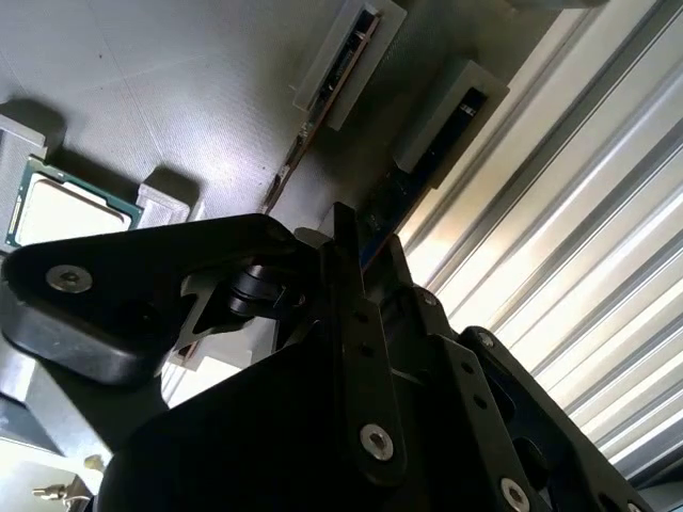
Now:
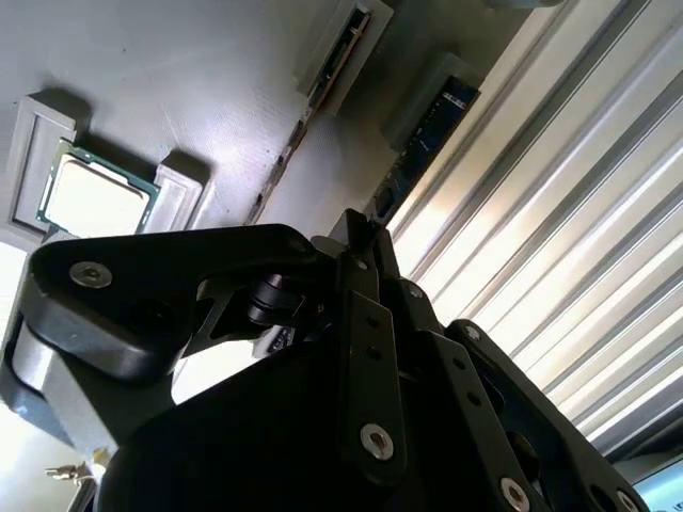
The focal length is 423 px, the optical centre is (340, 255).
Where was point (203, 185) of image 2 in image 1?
[191, 206]
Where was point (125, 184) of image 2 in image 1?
[103, 205]
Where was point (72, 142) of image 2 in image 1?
[42, 159]
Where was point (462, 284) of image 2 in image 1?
[473, 309]
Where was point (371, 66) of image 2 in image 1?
[379, 75]
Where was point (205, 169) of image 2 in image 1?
[193, 188]
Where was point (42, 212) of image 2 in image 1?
[11, 236]
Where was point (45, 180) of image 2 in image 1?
[14, 201]
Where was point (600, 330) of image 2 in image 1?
[619, 356]
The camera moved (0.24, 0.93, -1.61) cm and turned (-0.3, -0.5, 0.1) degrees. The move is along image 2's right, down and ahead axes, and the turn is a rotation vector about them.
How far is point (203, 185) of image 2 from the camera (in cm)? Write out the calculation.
In image 1: (191, 206)
Lens distortion: small
With the camera's turn undone = (191, 206) rotated by (0.3, 0.5, -0.1) degrees = (195, 204)
Disparity in y = 204 − 185 = 19 px
Pixels from centre = 204 − 255 = -51 px
Depth = (focal length × move down − pixels from centre × move ahead) / disparity = (423 × 0.93 − (-51) × (-1.61)) / 19 = (393.39 − 82.11) / 19 = 311.28 / 19 = 16.4 cm
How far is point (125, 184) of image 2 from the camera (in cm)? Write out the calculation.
In image 1: (103, 205)
Lens distortion: small
With the camera's turn undone = (103, 205) rotated by (0.3, 0.5, -0.1) degrees = (108, 203)
Disparity in y = 203 − 184 = 19 px
Pixels from centre = 203 − 255 = -52 px
Depth = (focal length × move down − pixels from centre × move ahead) / disparity = (423 × 0.93 − (-52) × (-1.61)) / 19 = (393.39 − 83.72) / 19 = 309.67 / 19 = 16.3 cm
